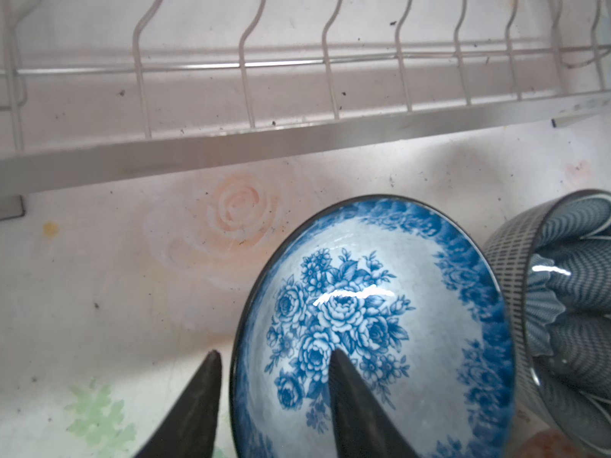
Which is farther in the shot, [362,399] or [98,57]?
[98,57]

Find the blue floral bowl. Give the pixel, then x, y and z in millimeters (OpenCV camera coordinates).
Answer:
(375, 317), at (38, 46, 150)

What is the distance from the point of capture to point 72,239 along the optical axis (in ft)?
0.354

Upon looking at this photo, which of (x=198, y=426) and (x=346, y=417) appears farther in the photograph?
(x=346, y=417)

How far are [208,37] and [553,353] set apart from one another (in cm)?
27.0

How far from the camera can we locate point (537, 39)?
0.762ft

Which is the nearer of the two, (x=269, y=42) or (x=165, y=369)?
(x=165, y=369)

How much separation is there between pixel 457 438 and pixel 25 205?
0.698 ft

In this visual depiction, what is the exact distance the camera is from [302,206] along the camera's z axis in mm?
151

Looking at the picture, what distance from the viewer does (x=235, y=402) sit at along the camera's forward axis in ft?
0.251

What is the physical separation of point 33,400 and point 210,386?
0.096 metres

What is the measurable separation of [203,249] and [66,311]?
6.5 cm

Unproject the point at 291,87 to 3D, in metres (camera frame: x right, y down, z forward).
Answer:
(-0.009, -0.078, 0.149)

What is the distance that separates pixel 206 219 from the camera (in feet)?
0.427

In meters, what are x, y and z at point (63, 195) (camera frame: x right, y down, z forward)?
(-0.113, -0.015, 0.107)

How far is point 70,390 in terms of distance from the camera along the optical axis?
0.345 feet

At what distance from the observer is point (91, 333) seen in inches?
4.29

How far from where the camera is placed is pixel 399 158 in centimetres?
17.6
